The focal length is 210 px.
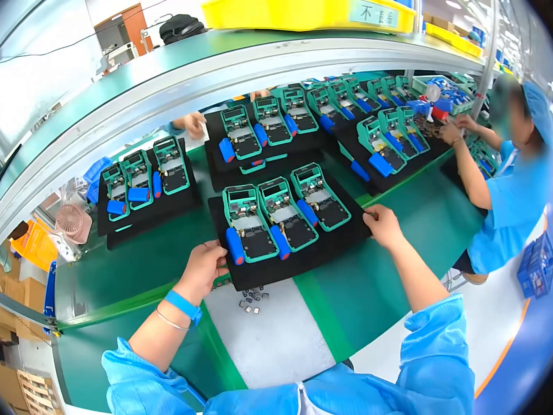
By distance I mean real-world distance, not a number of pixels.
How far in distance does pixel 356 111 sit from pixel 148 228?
77.9 centimetres

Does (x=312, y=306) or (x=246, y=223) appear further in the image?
(x=246, y=223)

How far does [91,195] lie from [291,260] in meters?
0.729

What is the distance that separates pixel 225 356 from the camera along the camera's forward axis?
344 mm

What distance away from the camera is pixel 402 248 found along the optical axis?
1.173 ft

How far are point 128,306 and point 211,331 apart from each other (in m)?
0.215

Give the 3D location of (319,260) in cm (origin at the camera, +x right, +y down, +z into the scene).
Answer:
(9.1, 11.2, 43.7)

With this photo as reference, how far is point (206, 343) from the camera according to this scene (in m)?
0.364

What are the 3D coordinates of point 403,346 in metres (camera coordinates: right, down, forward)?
(0.231, 0.248, 0.268)

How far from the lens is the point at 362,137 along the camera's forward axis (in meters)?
0.539

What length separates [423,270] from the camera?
315 mm

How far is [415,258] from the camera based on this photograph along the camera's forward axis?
13.23 inches

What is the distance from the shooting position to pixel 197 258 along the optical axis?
33.8 centimetres

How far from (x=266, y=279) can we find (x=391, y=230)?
0.879ft

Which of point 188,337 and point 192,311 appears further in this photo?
point 188,337

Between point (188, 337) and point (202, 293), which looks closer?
point (202, 293)

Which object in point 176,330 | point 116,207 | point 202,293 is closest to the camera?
point 176,330

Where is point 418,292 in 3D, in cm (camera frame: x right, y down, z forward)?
(26.4, 15.7, 30.8)

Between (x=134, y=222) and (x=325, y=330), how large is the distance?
0.537 meters

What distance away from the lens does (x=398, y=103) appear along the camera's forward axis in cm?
75.3

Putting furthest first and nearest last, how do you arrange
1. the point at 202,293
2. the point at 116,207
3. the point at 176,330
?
the point at 116,207
the point at 202,293
the point at 176,330

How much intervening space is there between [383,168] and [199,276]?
1.658ft

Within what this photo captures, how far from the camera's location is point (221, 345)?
1.175ft
